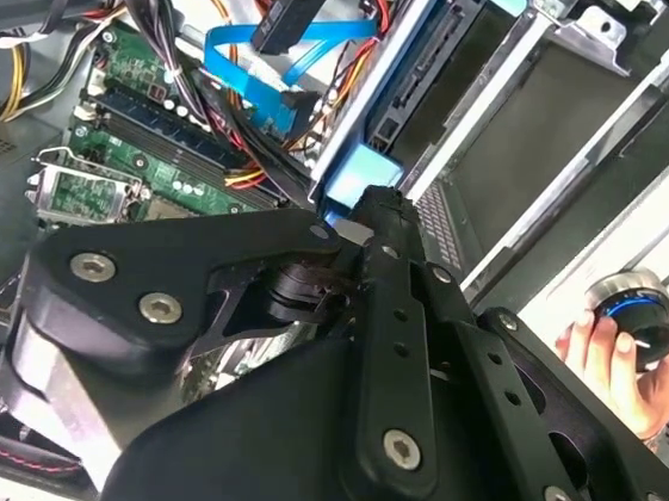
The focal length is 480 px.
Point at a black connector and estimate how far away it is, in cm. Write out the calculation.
Pixel: (298, 1)
Opposite edges: (270, 8), (305, 31)
Size in the image = sqrt((305 - 270)**2 + (31 - 8)**2) = 42 px
Real size ~ 1.3 cm
Depth = focal length * real size / size in the image = 480 * 1.3 / 42 = 14.9 cm
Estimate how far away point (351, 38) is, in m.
0.21
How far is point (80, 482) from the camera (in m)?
0.30
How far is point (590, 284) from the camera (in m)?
0.41
